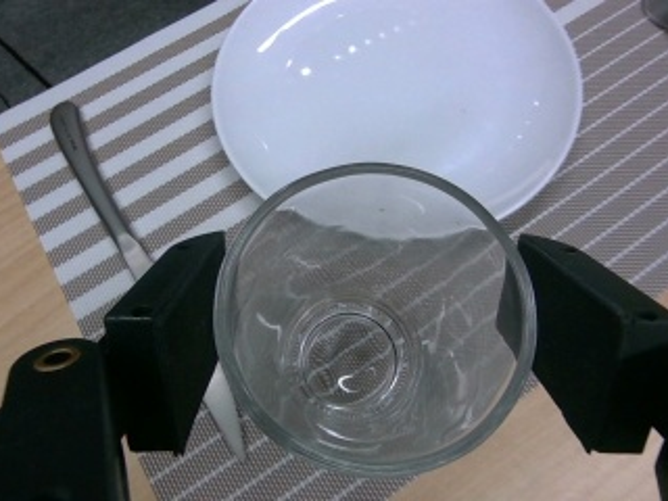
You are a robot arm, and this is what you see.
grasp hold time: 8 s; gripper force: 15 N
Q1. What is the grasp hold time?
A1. 8 s

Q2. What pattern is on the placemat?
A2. Stripes

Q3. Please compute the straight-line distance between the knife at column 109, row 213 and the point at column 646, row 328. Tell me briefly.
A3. ~25 cm

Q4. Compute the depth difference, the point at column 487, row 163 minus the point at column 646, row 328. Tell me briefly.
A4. The point at column 487, row 163 is farther by 17 cm.

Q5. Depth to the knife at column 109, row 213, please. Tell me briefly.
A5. That's 25 cm.

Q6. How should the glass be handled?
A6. Gently, as it can break

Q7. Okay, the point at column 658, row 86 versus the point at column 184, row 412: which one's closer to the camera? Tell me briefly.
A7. The point at column 184, row 412, I think.

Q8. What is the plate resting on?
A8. The white plate is on the placemat.

